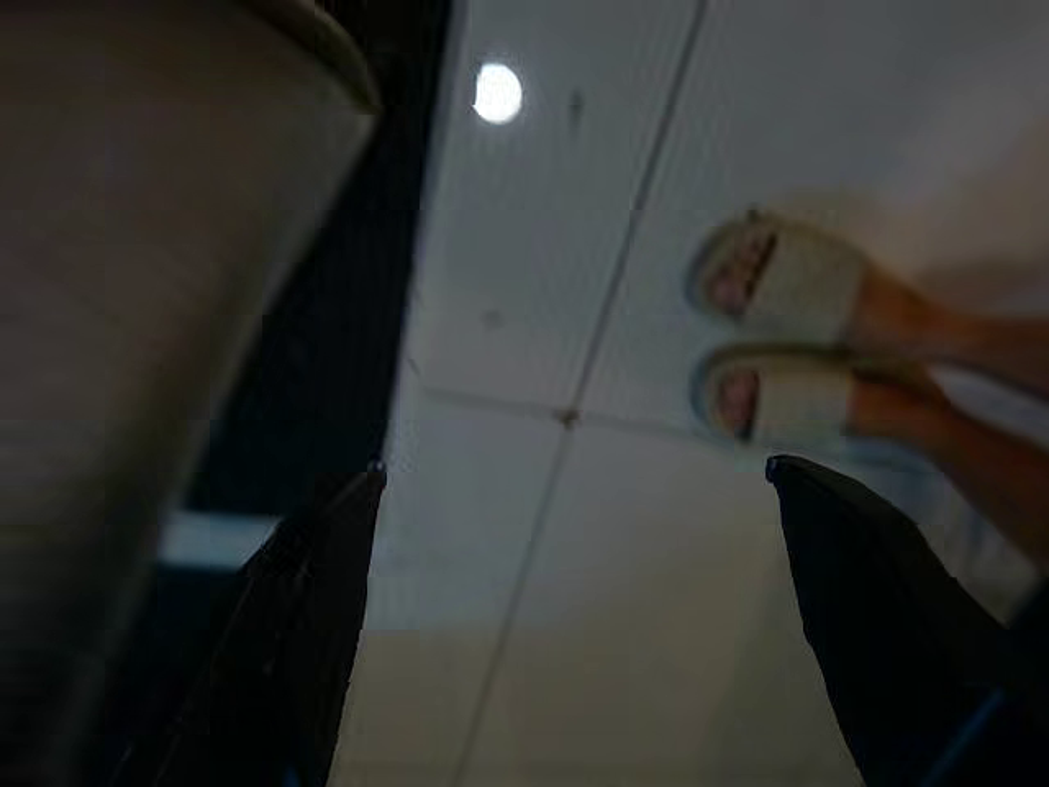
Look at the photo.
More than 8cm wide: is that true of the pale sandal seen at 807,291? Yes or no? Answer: Yes.
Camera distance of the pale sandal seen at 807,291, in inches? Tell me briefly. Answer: Measured from the camera, the pale sandal seen at 807,291 is 26.0in away.
